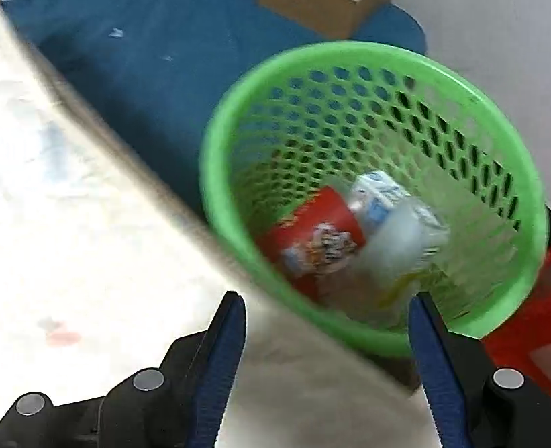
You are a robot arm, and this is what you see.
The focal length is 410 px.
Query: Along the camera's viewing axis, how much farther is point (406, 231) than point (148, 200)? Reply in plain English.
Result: Relative to point (148, 200), point (406, 231) is further back by 152 millimetres.
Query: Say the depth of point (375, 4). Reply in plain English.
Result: In camera coordinates, point (375, 4) has a depth of 760 millimetres.
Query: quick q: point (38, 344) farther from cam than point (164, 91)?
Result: no
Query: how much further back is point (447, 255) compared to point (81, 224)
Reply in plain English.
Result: From the viewpoint, point (447, 255) is farther than point (81, 224) by approximately 190 millimetres.
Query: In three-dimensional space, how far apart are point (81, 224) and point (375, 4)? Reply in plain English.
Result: Point (81, 224) and point (375, 4) are 783 millimetres apart.
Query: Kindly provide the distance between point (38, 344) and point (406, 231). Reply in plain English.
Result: A string stretched from point (38, 344) to point (406, 231) would measure 313 millimetres.
